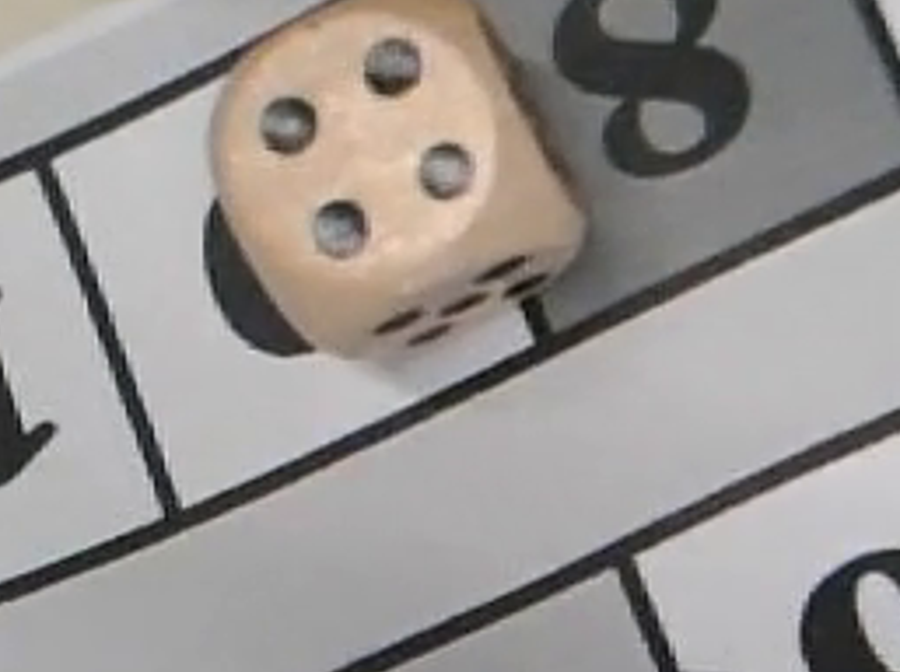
Tell me the width of the die in the real world. Roughly is fine. -> 3 cm
